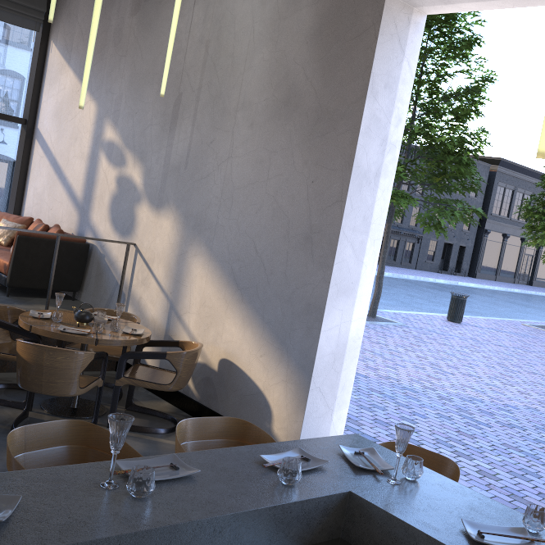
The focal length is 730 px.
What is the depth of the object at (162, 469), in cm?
247.5
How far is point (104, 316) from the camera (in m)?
6.704
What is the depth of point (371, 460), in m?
2.997
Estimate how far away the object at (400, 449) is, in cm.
285.2
